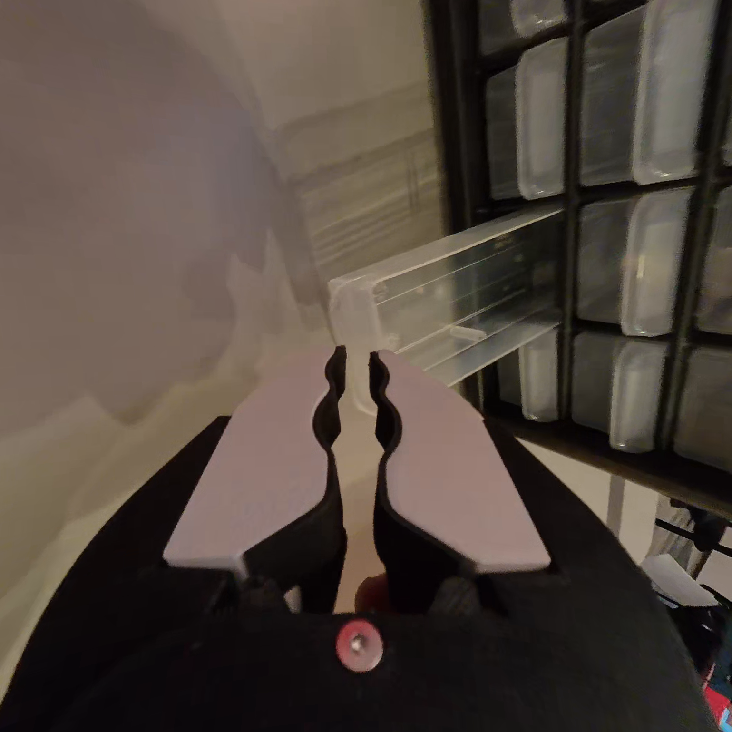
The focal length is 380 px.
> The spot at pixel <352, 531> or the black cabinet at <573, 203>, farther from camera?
the spot at pixel <352, 531>
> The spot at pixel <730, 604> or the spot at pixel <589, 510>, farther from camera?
the spot at pixel <730, 604>
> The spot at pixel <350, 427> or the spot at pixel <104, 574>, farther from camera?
the spot at pixel <350, 427>
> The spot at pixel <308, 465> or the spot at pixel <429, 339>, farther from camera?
the spot at pixel <429, 339>
